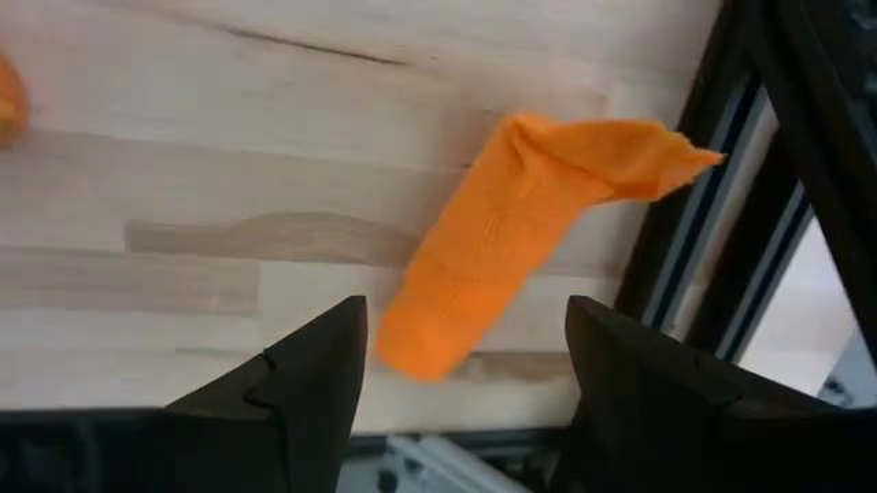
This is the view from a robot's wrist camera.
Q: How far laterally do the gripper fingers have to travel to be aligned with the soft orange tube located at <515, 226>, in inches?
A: right by 0.8 inches
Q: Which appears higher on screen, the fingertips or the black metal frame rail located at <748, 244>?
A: the black metal frame rail located at <748, 244>
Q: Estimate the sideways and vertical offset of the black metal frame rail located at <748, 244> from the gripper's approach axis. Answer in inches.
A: right by 6.1 inches; down by 1.0 inches
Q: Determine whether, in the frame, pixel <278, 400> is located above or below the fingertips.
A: below
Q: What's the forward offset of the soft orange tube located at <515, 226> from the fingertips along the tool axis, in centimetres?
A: around 7.2 centimetres
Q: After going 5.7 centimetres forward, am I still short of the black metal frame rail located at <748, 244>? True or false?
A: true
